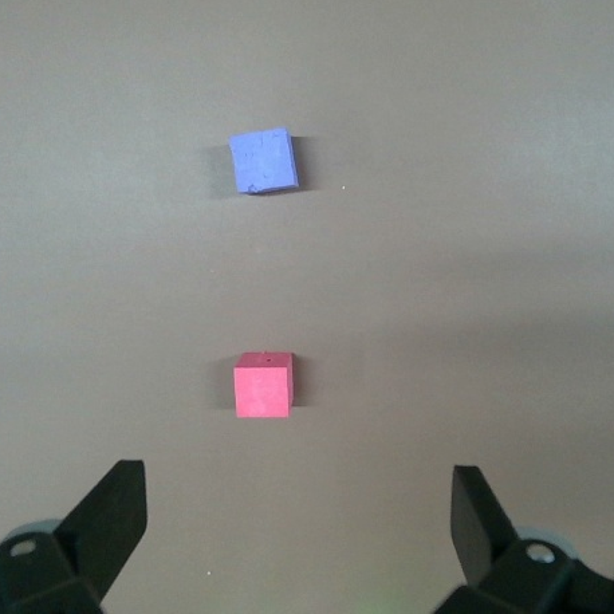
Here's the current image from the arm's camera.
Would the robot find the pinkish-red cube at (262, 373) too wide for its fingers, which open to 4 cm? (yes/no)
Yes
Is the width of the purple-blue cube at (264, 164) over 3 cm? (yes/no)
Yes
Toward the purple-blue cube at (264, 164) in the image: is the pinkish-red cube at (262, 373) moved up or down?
Up
